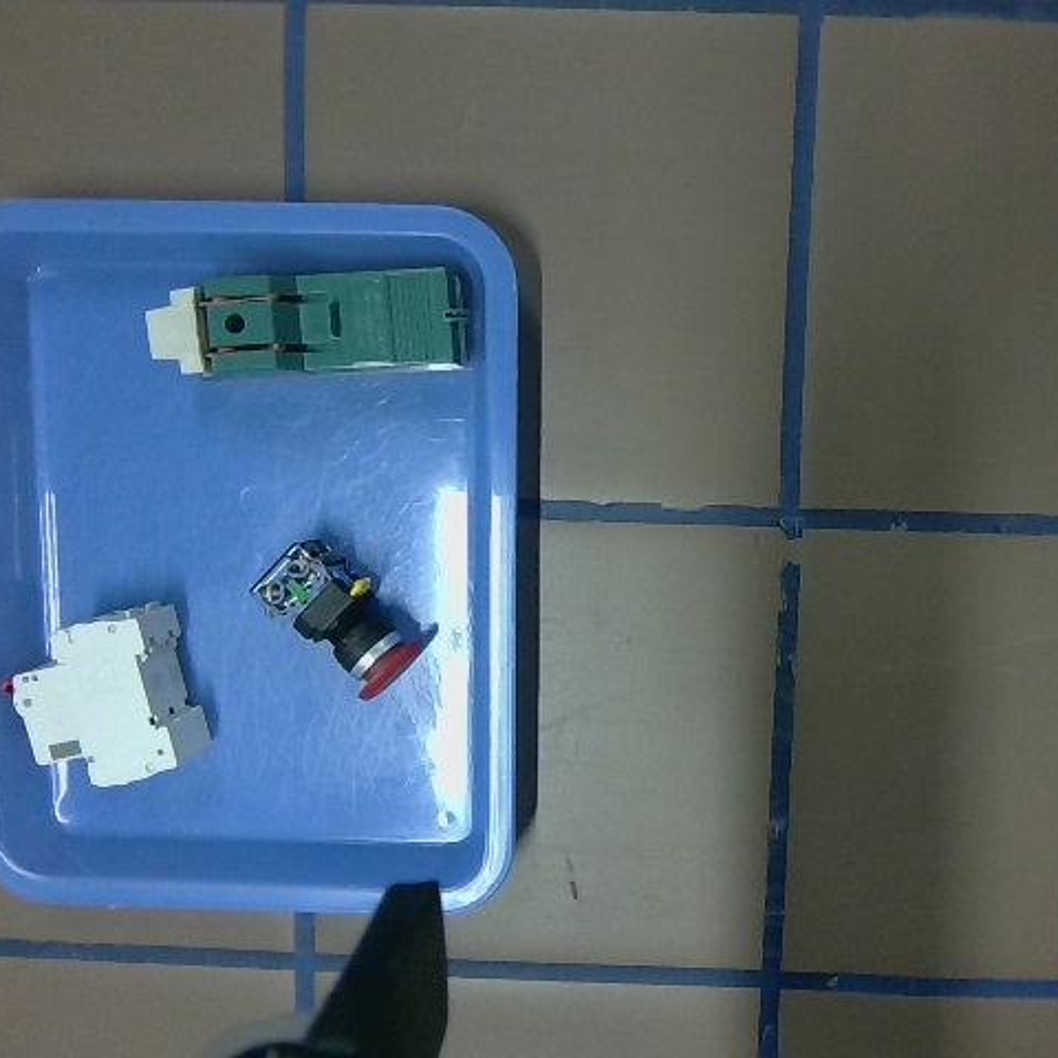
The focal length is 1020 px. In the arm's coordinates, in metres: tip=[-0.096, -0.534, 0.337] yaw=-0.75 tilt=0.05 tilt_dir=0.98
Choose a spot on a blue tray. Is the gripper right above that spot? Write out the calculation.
Blue tray: at (120, 479)
Going straight down, the gripper lands at: (703, 602)
Offset right in the image ≈ -0.283 m
Offset up in the image ≈ 0.068 m
Image right, in the arm's axes = (cos(yaw), sin(yaw)) = (cos(-0.75), sin(-0.75)) = (0.732, -0.682)
Image up, in the arm's axes = (-sin(yaw), cos(yaw)) = (0.682, 0.732)
Move = offset right * image right + offset up * image up = -0.283 * (0.732, -0.682) + 0.068 * (0.682, 0.732) = (-0.161, 0.243) m
Goal = tip + move = (-0.096, -0.534) + (-0.161, 0.243) = (-0.257, -0.291) m
Length of the move = sqrt((-0.161)^2 + 0.243^2) = 0.291 m
Lined up (within 0.02 m)? 0.291 >= 0.02, so no
